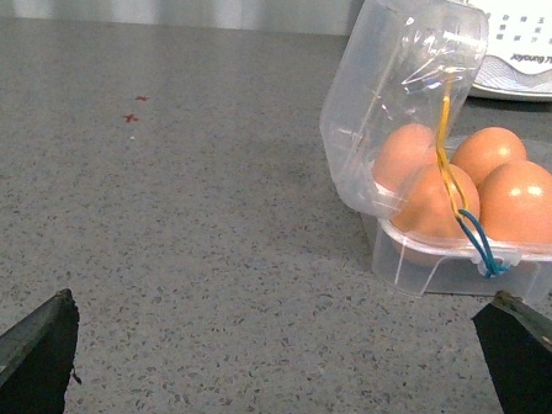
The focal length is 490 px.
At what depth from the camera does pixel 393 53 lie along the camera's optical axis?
0.207m

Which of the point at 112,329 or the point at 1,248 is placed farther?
the point at 1,248

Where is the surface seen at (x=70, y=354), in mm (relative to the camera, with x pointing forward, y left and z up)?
(94, 41, -29)

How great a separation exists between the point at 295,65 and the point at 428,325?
419 millimetres

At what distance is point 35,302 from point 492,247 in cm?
22.0

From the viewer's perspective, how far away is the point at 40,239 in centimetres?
26.6

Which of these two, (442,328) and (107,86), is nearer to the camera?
(442,328)

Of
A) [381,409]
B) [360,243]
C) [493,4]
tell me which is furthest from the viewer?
[493,4]

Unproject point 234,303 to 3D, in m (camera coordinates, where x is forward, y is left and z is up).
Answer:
(0.241, 0.021, -0.047)

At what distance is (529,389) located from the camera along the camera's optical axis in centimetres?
9.0

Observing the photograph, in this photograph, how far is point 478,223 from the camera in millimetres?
240

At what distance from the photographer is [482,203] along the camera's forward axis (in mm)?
258

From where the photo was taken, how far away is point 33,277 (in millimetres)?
240

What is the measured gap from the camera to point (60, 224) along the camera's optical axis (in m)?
0.279

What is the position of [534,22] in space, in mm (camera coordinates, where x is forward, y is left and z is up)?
(463, -233, 167)

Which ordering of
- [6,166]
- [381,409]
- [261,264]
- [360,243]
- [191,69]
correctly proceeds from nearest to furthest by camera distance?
1. [381,409]
2. [261,264]
3. [360,243]
4. [6,166]
5. [191,69]

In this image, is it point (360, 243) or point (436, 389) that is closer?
point (436, 389)

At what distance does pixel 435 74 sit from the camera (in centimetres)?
20.5

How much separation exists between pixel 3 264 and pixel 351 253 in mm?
190

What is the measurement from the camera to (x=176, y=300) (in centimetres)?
23.8

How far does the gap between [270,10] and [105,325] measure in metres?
0.612

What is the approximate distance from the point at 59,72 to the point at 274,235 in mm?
350

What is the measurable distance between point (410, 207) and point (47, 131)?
289 mm
